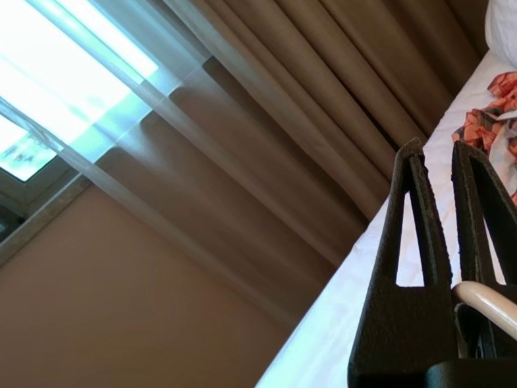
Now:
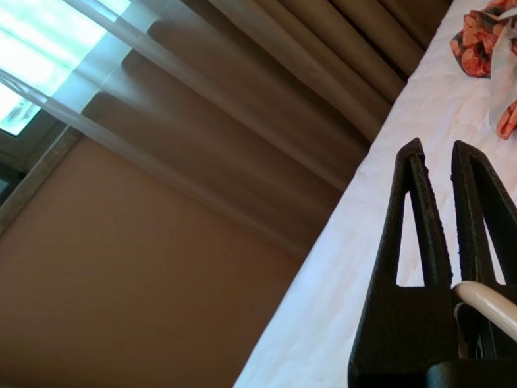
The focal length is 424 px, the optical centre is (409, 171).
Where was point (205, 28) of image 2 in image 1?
[224, 97]
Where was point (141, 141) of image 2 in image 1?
[145, 197]
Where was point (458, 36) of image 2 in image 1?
[460, 130]
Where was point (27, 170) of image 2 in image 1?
[27, 215]
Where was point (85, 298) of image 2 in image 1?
[54, 354]
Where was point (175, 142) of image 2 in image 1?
[177, 201]
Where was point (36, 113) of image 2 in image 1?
[50, 160]
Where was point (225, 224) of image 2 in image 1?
[212, 287]
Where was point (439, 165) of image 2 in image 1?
hidden
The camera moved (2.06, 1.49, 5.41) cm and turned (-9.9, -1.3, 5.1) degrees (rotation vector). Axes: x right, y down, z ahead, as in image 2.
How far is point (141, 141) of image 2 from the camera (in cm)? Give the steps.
In image 1: (145, 197)
Lens distortion: small
Corrected for the turn = (145, 197) rotated by (9.9, 1.3, -5.1) degrees = (158, 146)
Disparity in x = 158 - 141 = 17 px
Pixels from centre = 158 - 409 = -251 px
Depth = (focal length × move right - pixels from centre × move ahead) / disparity = (424 × 2.06 - (-251) × 5.41) / 17 = (873.44 - (-1357.91)) / 17 = 2231.35 / 17 = 131.3 cm
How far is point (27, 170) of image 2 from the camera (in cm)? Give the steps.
In image 1: (27, 215)
Lens distortion: too large to triangulate
Depth by eye ≈ 120.5 cm
